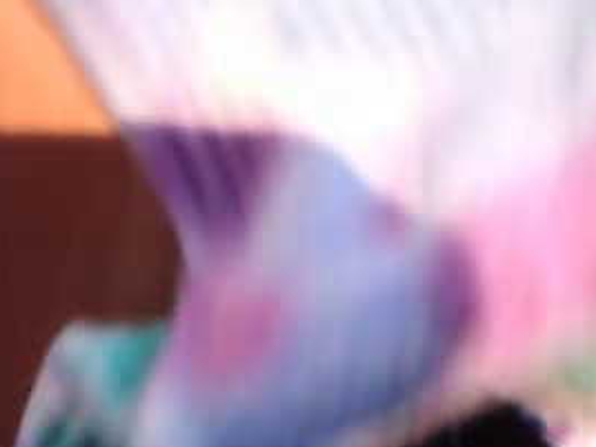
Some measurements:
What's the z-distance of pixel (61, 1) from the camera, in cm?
Around 11.6 cm.

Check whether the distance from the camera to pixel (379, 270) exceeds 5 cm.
Yes

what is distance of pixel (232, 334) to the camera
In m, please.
About 0.113 m from the camera.

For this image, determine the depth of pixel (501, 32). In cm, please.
Depth: 11.1 cm.

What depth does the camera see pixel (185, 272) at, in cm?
I'd say 13.1 cm.

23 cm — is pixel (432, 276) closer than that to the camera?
Yes

